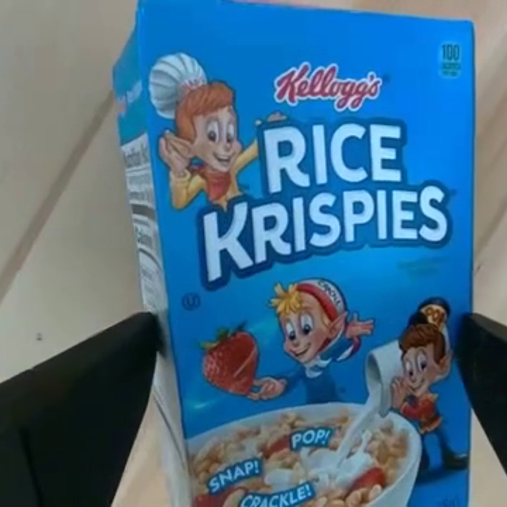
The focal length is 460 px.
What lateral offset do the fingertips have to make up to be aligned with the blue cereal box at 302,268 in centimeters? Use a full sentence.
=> The horizontal offset in the image from the tool tip to the blue cereal box at 302,268 is 0.3 cm left.
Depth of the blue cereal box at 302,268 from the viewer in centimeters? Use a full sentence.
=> The blue cereal box at 302,268 sits 9.1 cm from the camera.
